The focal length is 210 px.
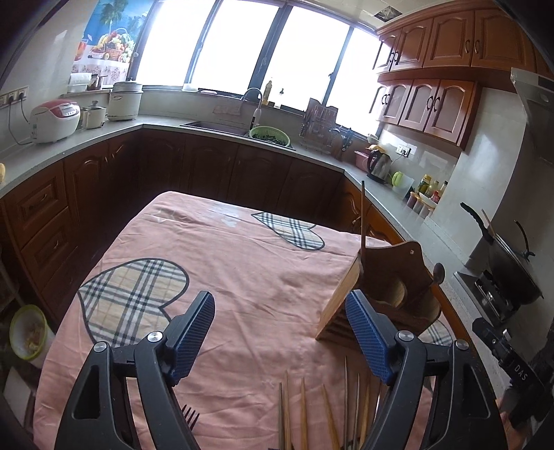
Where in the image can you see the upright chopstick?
[362, 221]

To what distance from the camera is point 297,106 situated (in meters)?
1.767

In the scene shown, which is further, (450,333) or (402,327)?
(450,333)

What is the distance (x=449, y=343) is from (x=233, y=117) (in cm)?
206.2

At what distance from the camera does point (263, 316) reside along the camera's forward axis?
0.341m

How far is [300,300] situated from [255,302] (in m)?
0.091

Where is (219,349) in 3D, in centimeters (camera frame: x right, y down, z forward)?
(-8.7, 16.0, 26.7)

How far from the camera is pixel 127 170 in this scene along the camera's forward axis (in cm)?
118.2

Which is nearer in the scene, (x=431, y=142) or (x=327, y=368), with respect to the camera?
(x=327, y=368)

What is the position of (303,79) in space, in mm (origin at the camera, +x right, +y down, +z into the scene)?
(224, -1510, 1635)

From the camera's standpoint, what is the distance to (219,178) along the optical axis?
1413 millimetres

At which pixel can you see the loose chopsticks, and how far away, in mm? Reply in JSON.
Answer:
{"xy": [304, 412], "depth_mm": 215}

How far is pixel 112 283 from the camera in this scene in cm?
27.3

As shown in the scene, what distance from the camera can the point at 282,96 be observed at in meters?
1.718

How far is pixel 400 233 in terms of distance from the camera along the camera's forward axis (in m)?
0.801

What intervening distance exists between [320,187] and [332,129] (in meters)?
0.634

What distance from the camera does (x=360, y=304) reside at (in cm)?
10.4

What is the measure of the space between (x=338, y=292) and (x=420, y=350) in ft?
0.915

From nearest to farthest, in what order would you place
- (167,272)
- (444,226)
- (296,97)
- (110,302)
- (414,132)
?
(110,302)
(167,272)
(444,226)
(414,132)
(296,97)
